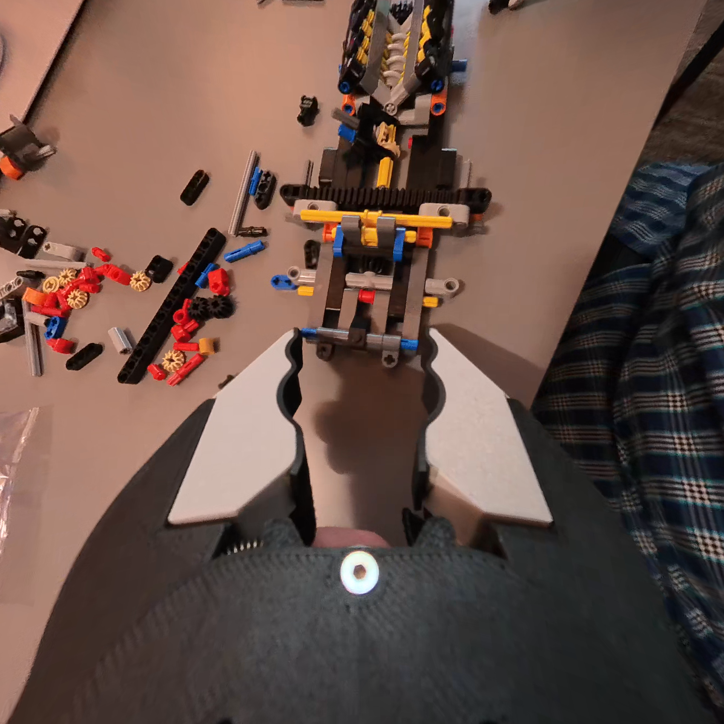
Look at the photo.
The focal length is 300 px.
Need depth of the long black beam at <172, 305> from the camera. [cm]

17.3

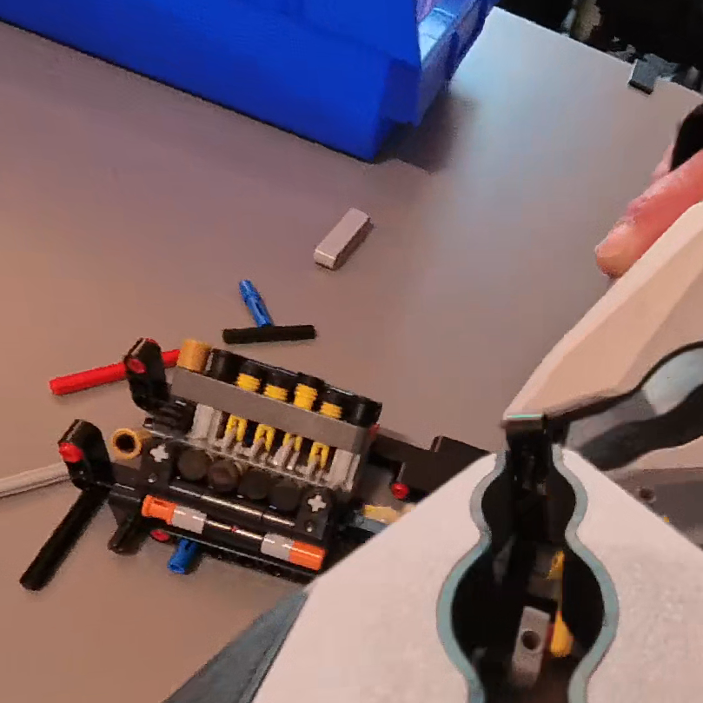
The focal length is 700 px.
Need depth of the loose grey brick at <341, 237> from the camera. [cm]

31.5

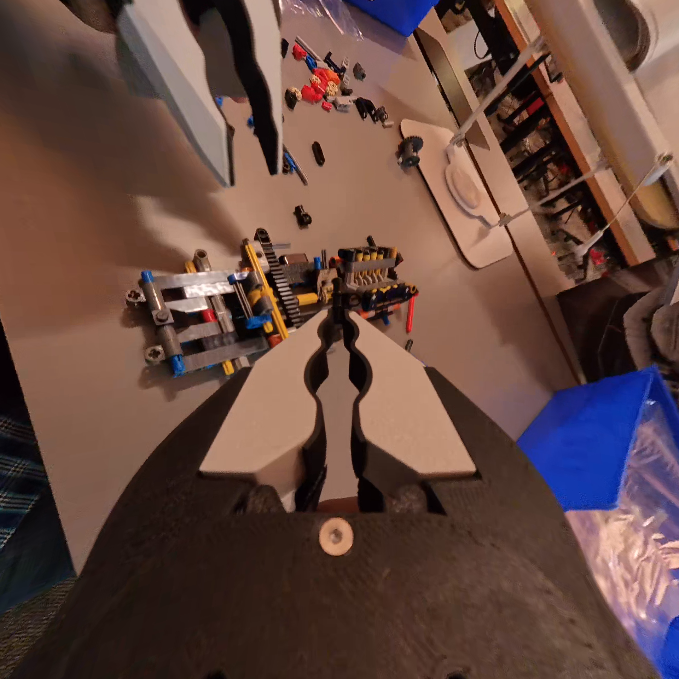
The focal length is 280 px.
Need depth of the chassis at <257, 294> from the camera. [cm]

16.5

